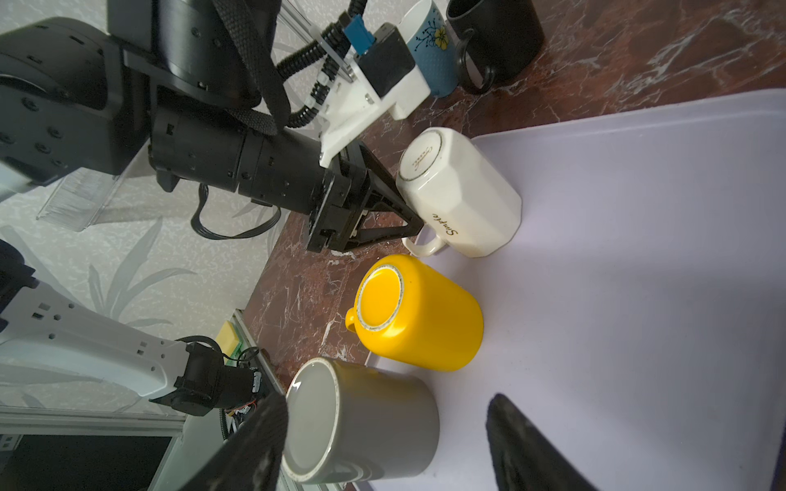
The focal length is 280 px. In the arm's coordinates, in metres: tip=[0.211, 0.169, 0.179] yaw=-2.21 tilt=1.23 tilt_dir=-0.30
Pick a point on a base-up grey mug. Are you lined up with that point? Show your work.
Base-up grey mug: at (364, 416)
Spot straight below the gripper: (546, 431)
Offset right in the picture ≈ -0.090 m
Offset up in the picture ≈ 0.009 m
Picture right, in the arm's axes = (cos(yaw), sin(yaw)) = (cos(-2.21), sin(-2.21)) = (-0.597, -0.803)
Picture up, in the arm's axes = (-sin(yaw), cos(yaw)) = (0.803, -0.597)
Move = offset right × picture right + offset up × picture up = -0.090 × (-0.597, -0.803) + 0.009 × (0.803, -0.597) = (0.061, 0.067) m
New position = tip + move = (0.211, 0.169) + (0.061, 0.067) = (0.272, 0.236) m
Distance to move = √(0.061² + 0.067²) = 0.091 m
Lined up (within 0.02 m)? 0.091 ≥ 0.02, so no
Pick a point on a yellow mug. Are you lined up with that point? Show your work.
Yellow mug: at (416, 318)
Spot straight below the gripper: (546, 431)
Offset right in the picture ≈ -0.038 m
Offset up in the picture ≈ 0.063 m
Picture right, in the arm's axes = (cos(yaw), sin(yaw)) = (cos(-2.21), sin(-2.21)) = (-0.597, -0.803)
Picture up, in the arm's axes = (-sin(yaw), cos(yaw)) = (0.803, -0.597)
Move = offset right × picture right + offset up × picture up = -0.038 × (-0.597, -0.803) + 0.063 × (0.803, -0.597) = (0.073, -0.007) m
New position = tip + move = (0.211, 0.169) + (0.073, -0.007) = (0.284, 0.162) m
Distance to move = √(0.073² + (-0.007)²) = 0.073 m
Lined up (within 0.02 m)? 0.073 ≥ 0.02, so no
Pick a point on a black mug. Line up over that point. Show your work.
Black mug: at (498, 28)
Spot straight below the gripper: (546, 431)
Offset right in the picture ≈ 0.090 m (measured parallel to the ground, though from here the point appears left of the landing spot)
Offset up in the picture ≈ 0.351 m
Picture right, in the arm's axes = (cos(yaw), sin(yaw)) = (cos(-2.21), sin(-2.21)) = (-0.597, -0.803)
Picture up, in the arm's axes = (-sin(yaw), cos(yaw)) = (0.803, -0.597)
Move = offset right × picture right + offset up × picture up = 0.090 × (-0.597, -0.803) + 0.351 × (0.803, -0.597) = (0.228, -0.282) m
New position = tip + move = (0.211, 0.169) + (0.228, -0.282) = (0.439, -0.113) m
Distance to move = √(0.228² + (-0.282)²) = 0.363 m
Lined up before the move (within 0.02 m)? 0.363 ≥ 0.02, so no
